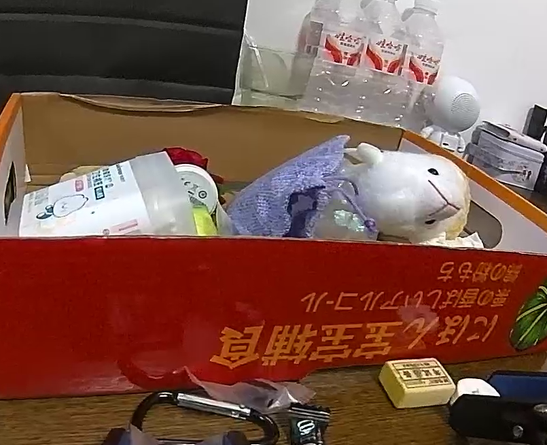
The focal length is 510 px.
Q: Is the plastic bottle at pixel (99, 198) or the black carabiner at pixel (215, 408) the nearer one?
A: The black carabiner.
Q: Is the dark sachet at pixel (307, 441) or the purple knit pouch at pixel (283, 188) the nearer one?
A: The dark sachet.
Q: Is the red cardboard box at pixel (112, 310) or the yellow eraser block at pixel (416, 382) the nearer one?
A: The red cardboard box.
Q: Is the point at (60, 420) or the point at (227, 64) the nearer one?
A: The point at (60, 420).
